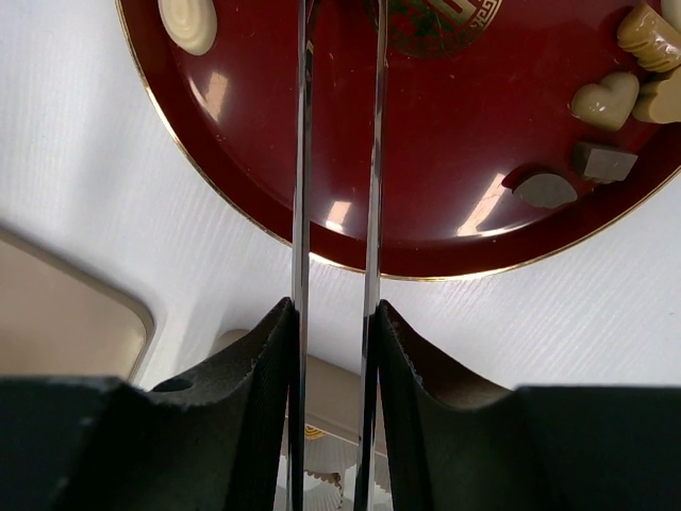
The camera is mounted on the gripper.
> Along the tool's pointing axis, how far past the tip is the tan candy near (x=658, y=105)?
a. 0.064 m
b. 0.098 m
b
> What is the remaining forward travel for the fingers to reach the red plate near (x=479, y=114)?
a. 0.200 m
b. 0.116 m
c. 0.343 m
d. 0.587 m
b
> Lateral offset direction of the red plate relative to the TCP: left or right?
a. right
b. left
a
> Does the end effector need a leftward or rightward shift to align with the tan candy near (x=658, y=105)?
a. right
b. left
a
